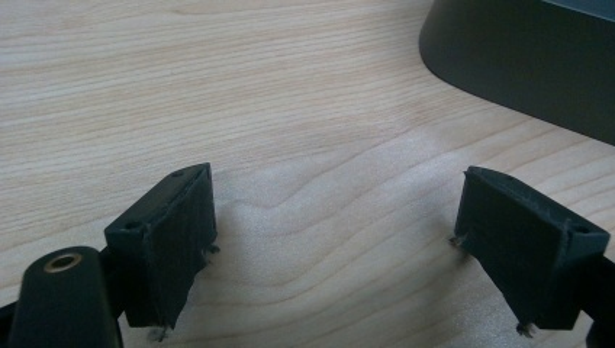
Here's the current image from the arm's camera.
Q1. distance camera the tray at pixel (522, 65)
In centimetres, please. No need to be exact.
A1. Close to 11 cm.

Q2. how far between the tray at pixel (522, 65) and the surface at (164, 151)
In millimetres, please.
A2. ~128 mm

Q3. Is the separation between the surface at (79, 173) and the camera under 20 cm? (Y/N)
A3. Y

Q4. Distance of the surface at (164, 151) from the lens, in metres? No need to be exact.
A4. The depth is 0.11 m.

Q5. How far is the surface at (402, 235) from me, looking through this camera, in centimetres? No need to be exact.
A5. I'd say 10 cm.

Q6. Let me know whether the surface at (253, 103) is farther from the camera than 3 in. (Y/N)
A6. Y

